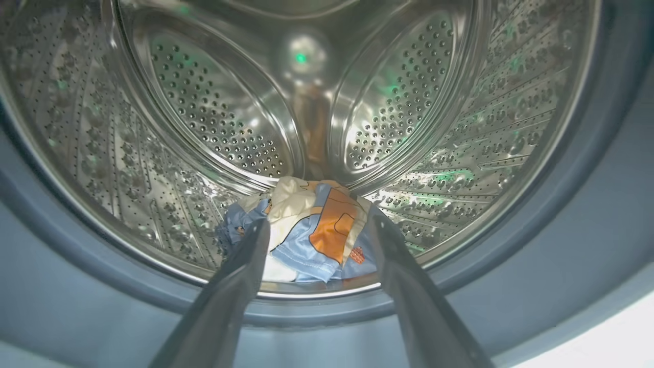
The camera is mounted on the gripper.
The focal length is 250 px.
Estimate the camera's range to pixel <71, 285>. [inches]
5.2 inches
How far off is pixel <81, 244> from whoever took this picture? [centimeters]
15.4 centimeters
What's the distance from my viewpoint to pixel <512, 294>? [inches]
5.4 inches
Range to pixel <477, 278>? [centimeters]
15.7 centimeters
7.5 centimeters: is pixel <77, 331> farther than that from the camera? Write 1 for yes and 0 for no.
1
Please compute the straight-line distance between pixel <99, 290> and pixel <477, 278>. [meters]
0.236 meters
